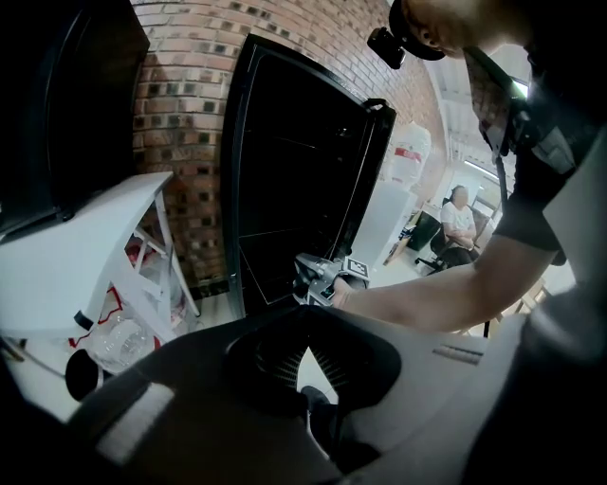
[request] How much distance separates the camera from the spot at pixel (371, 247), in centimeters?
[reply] 112.4
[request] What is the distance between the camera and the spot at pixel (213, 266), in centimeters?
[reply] 71.1
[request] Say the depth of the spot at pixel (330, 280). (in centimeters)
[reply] 28.8
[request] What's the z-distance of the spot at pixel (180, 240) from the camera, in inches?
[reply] 21.2
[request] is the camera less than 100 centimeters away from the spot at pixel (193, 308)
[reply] Yep
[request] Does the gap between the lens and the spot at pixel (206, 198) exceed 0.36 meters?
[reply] Yep
